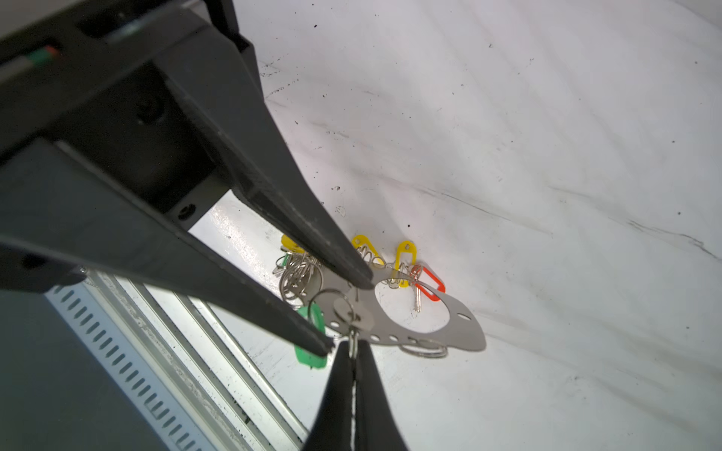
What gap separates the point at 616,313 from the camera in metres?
0.297

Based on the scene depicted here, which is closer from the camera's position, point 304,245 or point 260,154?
point 260,154

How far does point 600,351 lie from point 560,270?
10.3 centimetres

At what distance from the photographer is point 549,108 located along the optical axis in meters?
0.290

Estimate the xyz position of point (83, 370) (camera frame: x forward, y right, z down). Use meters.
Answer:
(0.280, -0.297, 0.164)

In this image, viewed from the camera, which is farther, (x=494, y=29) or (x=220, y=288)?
(x=494, y=29)

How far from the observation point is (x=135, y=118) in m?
0.067

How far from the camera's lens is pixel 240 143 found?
6.6cm

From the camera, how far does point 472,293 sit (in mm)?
291

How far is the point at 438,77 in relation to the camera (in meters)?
0.285

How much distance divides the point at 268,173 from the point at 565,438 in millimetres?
443

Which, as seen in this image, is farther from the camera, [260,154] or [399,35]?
[399,35]

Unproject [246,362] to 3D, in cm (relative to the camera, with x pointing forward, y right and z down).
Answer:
(28.6, -11.8, 15.9)

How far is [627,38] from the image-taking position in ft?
0.954

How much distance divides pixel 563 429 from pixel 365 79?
447 millimetres

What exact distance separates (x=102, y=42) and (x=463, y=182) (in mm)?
296

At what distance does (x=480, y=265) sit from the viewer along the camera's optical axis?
291 mm
